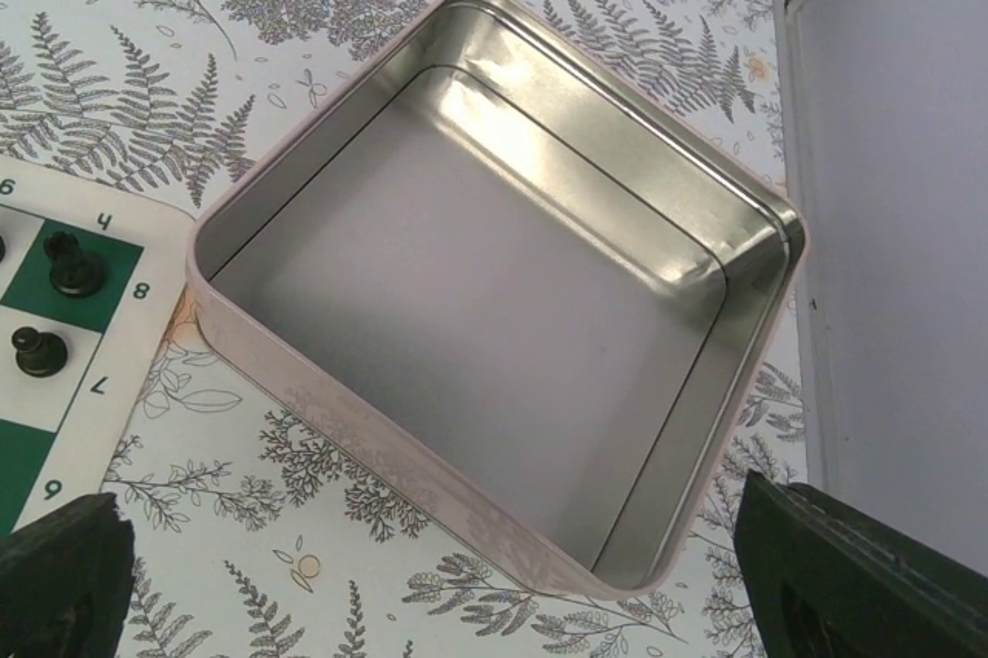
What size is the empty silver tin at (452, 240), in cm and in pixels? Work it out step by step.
True size: about 18.8 cm
Opposite edges: (300, 126), (721, 442)
Apparent size = sqrt((721 - 300)^2 + (442 - 126)^2) = 526 px
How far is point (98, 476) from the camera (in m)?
0.220
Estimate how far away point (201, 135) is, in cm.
28.0
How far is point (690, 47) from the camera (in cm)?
38.4
